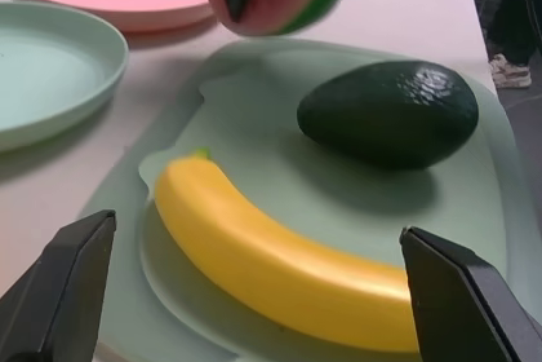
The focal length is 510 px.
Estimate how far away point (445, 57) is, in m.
0.40
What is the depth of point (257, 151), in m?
0.29
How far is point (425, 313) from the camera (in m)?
0.11
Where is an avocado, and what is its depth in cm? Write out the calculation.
Location: (387, 114)
Endpoints: (297, 115), (478, 115)
Apparent size = 478 − 297 = 181 px
Real size ≈ 8.9 cm
Depth = focal length × real size ÷ apparent size = 510 × 8.9 ÷ 181 = 25.1 cm
